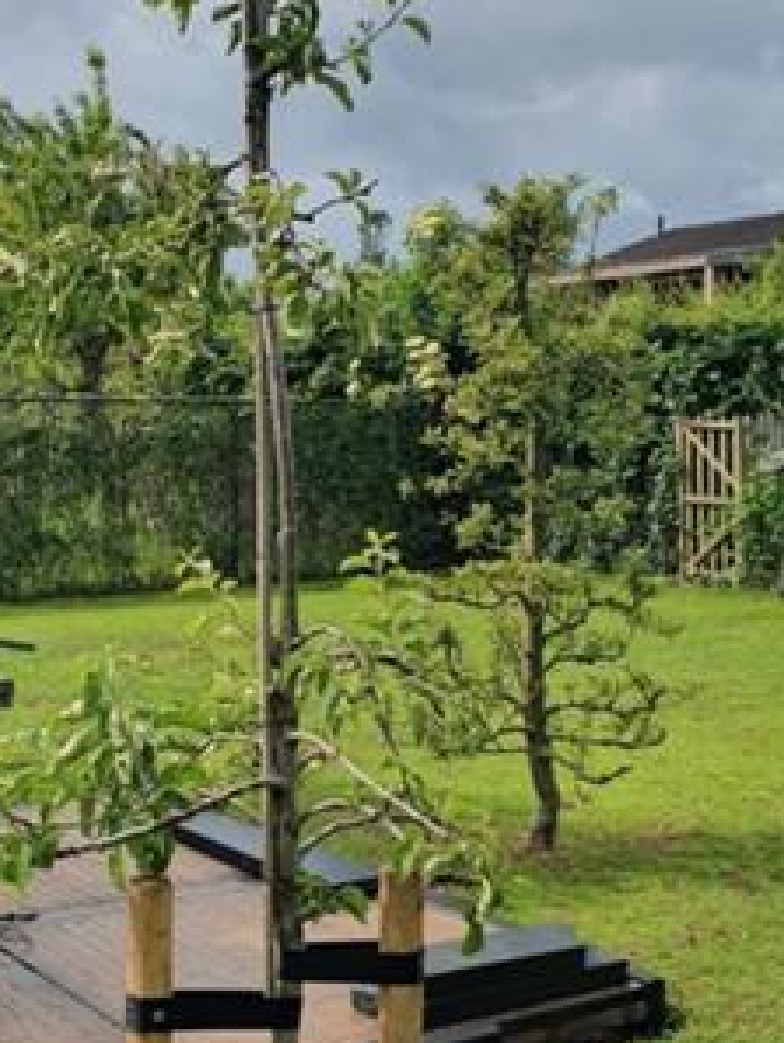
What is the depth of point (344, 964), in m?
2.268
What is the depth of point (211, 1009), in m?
2.203
